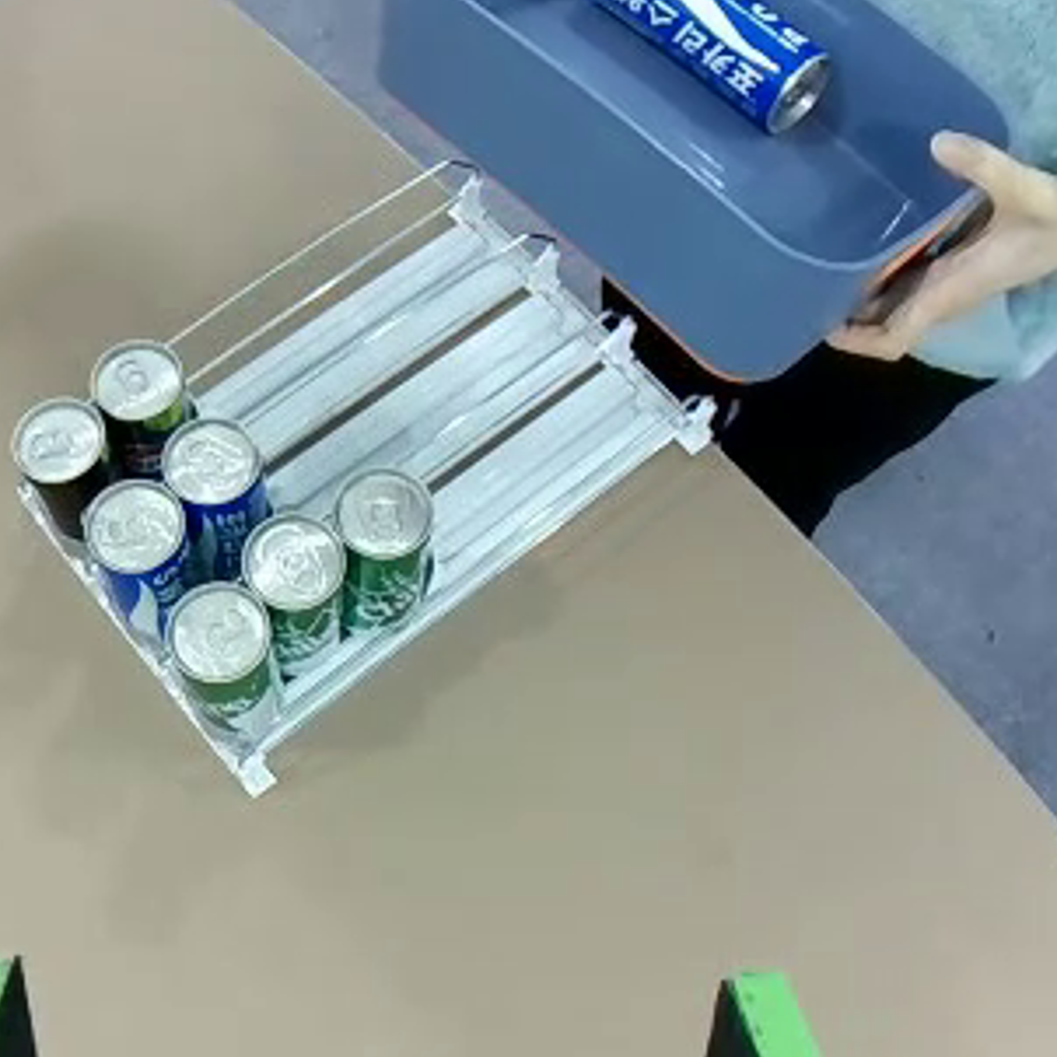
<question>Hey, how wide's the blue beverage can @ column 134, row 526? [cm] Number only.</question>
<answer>4.7</answer>
